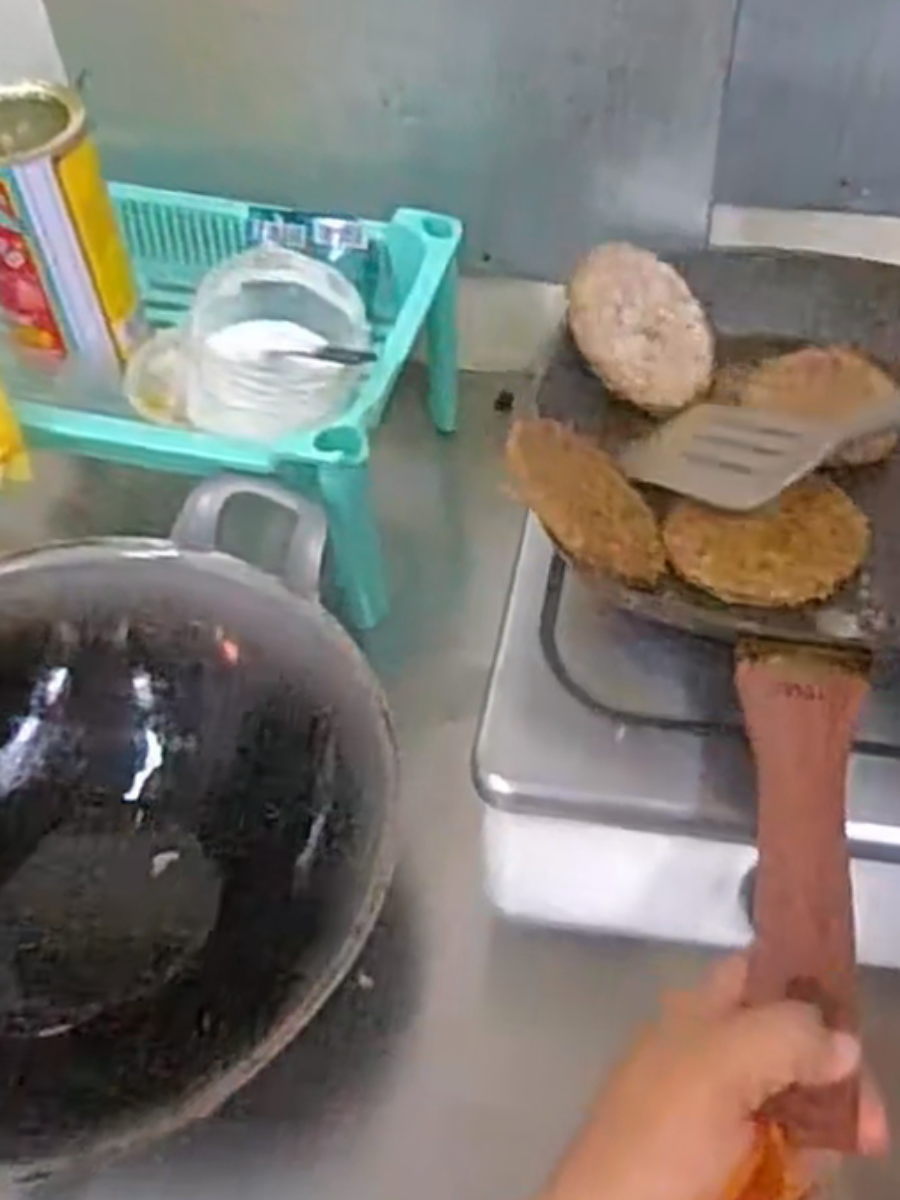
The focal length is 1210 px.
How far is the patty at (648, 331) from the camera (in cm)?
59.4
